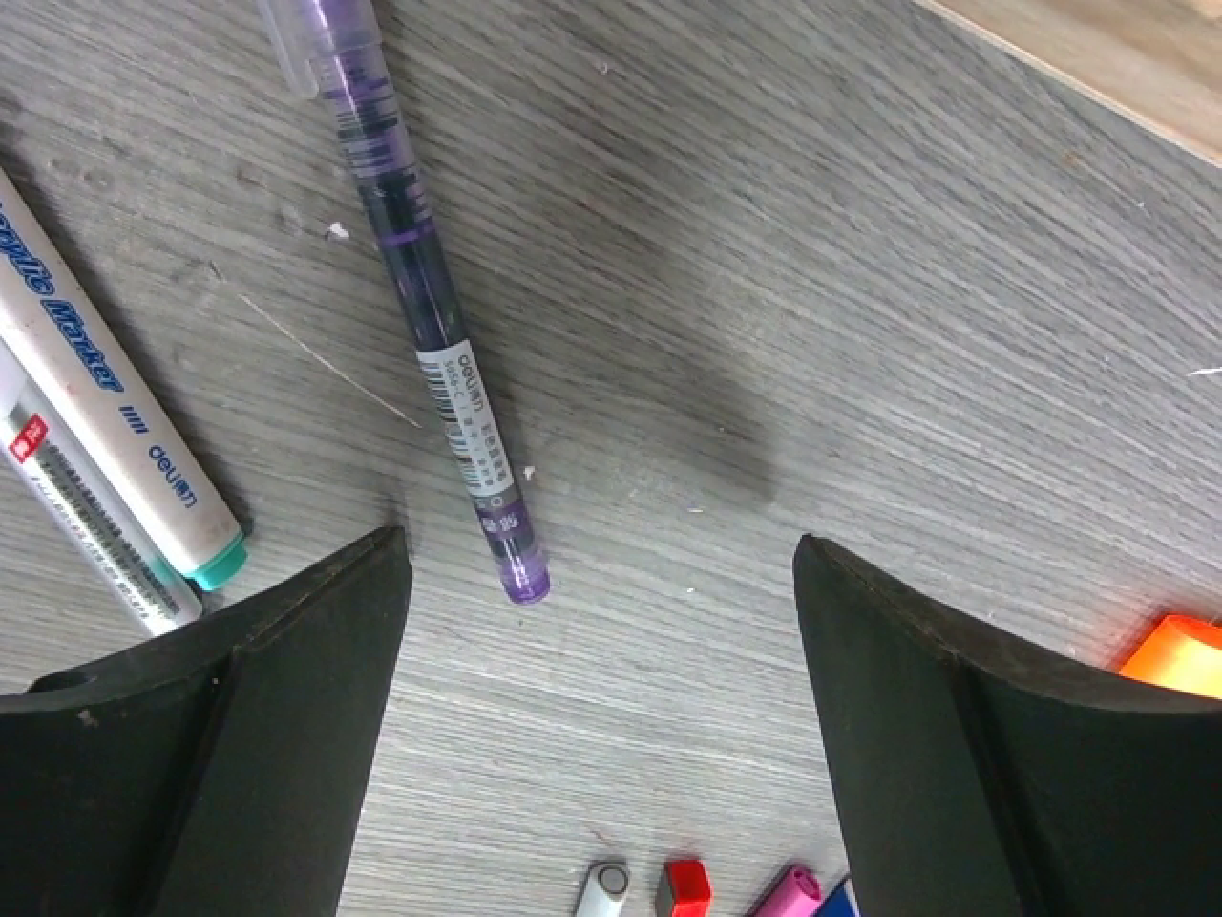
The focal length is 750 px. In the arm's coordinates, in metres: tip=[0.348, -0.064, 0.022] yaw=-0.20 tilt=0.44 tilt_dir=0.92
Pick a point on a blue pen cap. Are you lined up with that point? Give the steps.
Blue pen cap: at (222, 568)
Where the gripper would land: (593, 525)
Gap right in the image ≈ -0.070 m
Gap up in the image ≈ 0.003 m
Image right, in the arm's axes = (cos(yaw), sin(yaw)) = (cos(-0.20), sin(-0.20)) = (0.980, -0.199)
Image up, in the arm's axes = (-sin(yaw), cos(yaw)) = (0.199, 0.980)
Move = gap right * image right + gap up * image up = -0.070 * (0.980, -0.199) + 0.003 * (0.199, 0.980) = (-0.068, 0.017) m
New position = tip + move = (0.348, -0.064) + (-0.068, 0.017) = (0.280, -0.047) m
Distance to move = sqrt((-0.068)^2 + 0.017^2) = 0.070 m
Lined up (within 0.02 m)? 0.070 >= 0.02, so no
